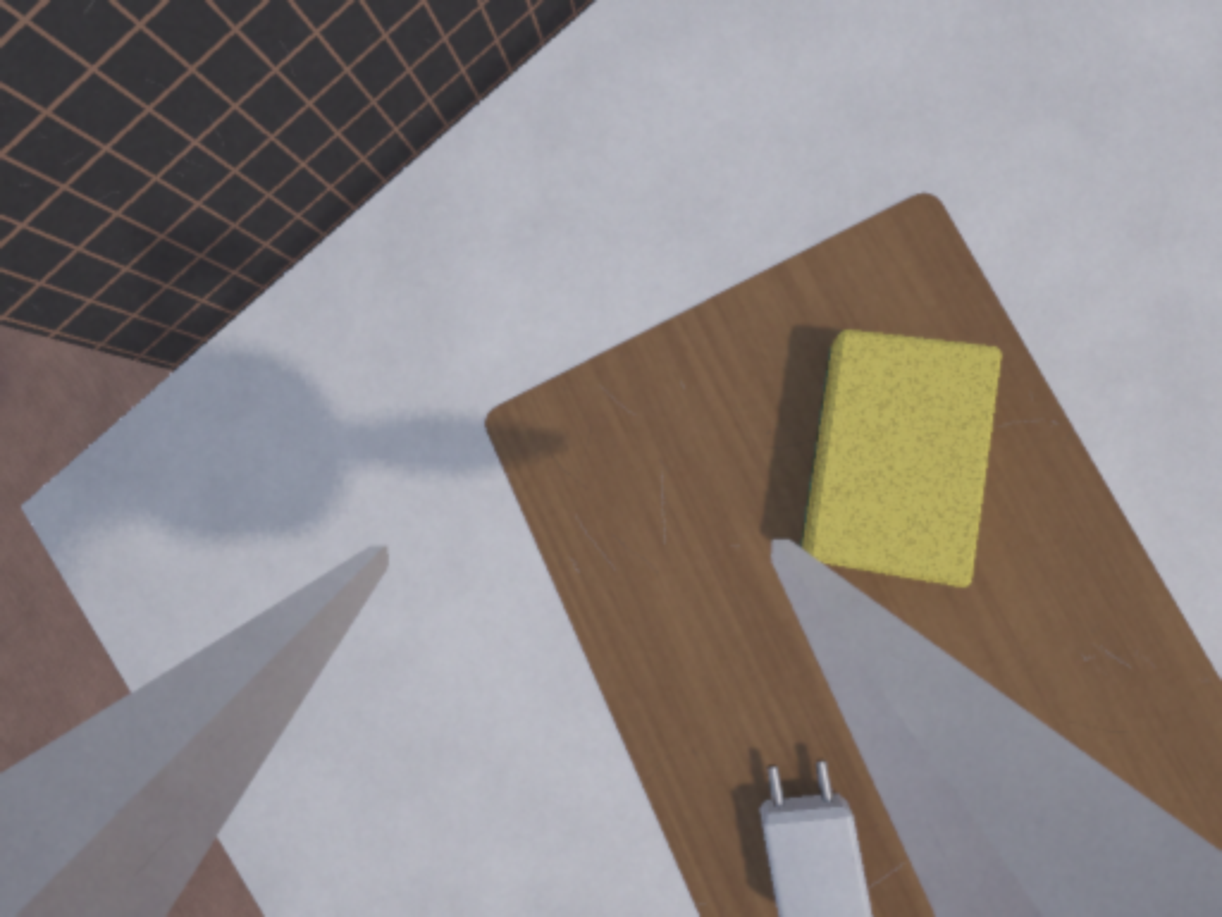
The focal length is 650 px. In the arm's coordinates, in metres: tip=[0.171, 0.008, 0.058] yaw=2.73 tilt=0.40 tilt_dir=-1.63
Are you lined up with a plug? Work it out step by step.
Plug: at (815, 851)
Going straight down, the gripper lands at: (632, 536)
Gap right in the picture ≈ 0.069 m
Gap up in the picture ≈ -0.119 m
Picture right, in the arm's axes = (cos(yaw), sin(yaw)) = (cos(2.73), sin(2.73)) = (-0.916, 0.400)
Picture up, in the arm's axes = (-sin(yaw), cos(yaw)) = (-0.400, -0.916)
Move = gap right · picture right + gap up · picture up = 0.069 · (-0.916, 0.400) + (-0.119) · (-0.400, -0.916) = (-0.016, 0.137) m
Goal = tip + move = (0.171, 0.008) + (-0.016, 0.137) = (0.155, 0.145) m
Distance to move = √((-0.016)² + 0.137²) = 0.138 m
Lined up (within 0.02 m)? 0.138 ≥ 0.02, so no
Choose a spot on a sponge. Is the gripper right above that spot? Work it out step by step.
Sponge: at (900, 457)
Going straight down, the gripper lands at: (632, 536)
Gap right in the picture ≈ 0.106 m
Gap up in the picture ≈ 0.029 m
Picture right, in the arm's axes = (cos(yaw), sin(yaw)) = (cos(2.73), sin(2.73)) = (-0.916, 0.400)
Picture up, in the arm's axes = (-sin(yaw), cos(yaw)) = (-0.400, -0.916)
Move = gap right · picture right + gap up · picture up = 0.106 · (-0.916, 0.400) + 0.029 · (-0.400, -0.916) = (-0.109, 0.016) m
Goal = tip + move = (0.171, 0.008) + (-0.109, 0.016) = (0.062, 0.024) m
Distance to move = √((-0.109)² + 0.016²) = 0.110 m
Lined up (within 0.02 m)? 0.110 ≥ 0.02, so no
